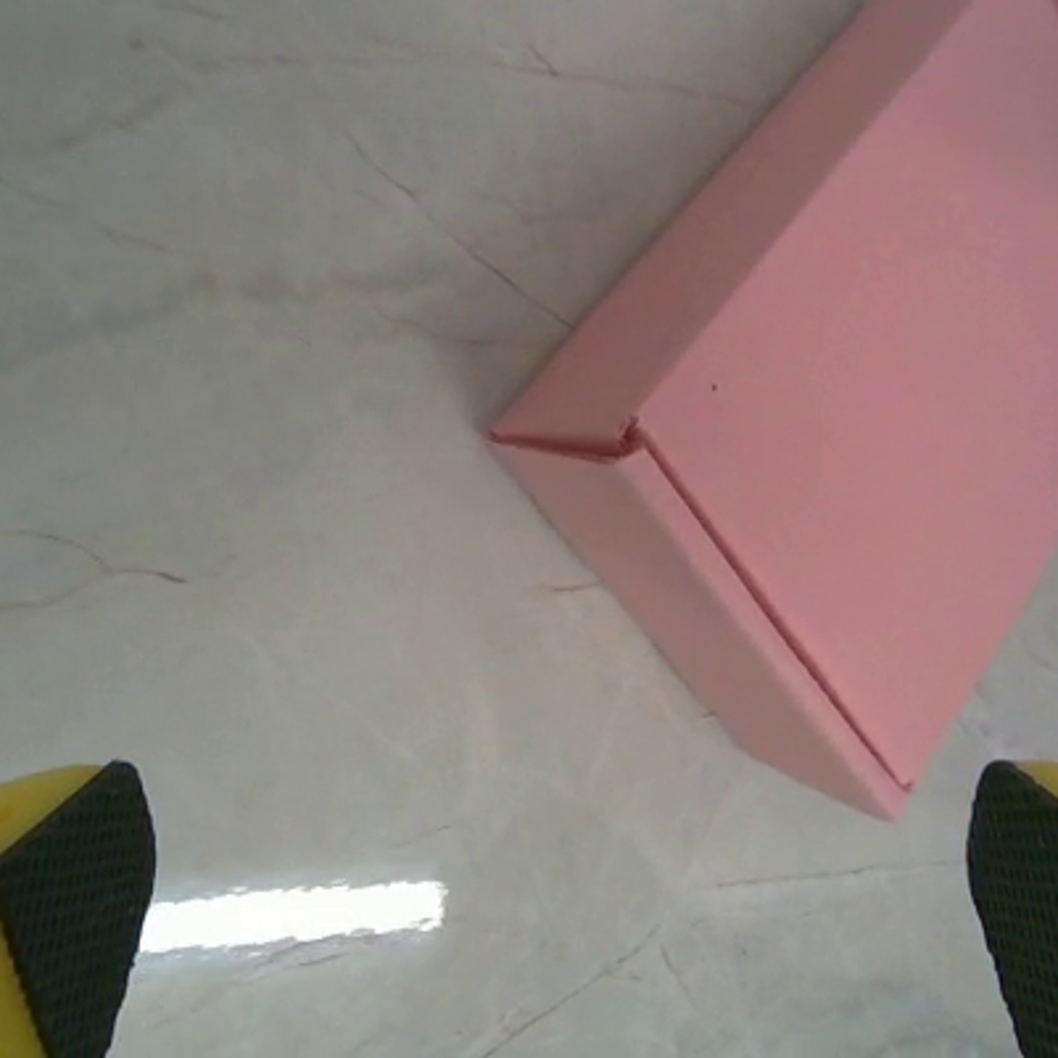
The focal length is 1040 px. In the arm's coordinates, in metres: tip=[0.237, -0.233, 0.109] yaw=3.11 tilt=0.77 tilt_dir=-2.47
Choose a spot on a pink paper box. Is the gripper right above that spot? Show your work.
Pink paper box: pixel (824, 431)
Where the gripper would land: (221, 654)
Error right in the image ≈ 0.089 m
Error up in the image ≈ 0.036 m
Image right, in the arm's axes = (cos(yaw), sin(yaw)) = (cos(3.11), sin(3.11)) = (-1.000, 0.032)
Image up, in the arm's axes = (-sin(yaw), cos(yaw)) = (-0.032, -1.000)
Move = error right × image right + error up × image up = 0.089 × (-1.000, 0.032) + 0.036 × (-0.032, -1.000) = (-0.090, -0.033) m
Goal = tip + move = (0.237, -0.233) + (-0.090, -0.033) = (0.147, -0.266) m
Distance to move = √((-0.090)² + (-0.033)²) = 0.096 m
Lined up (within 0.02 m)? 0.096 ≥ 0.02, so no
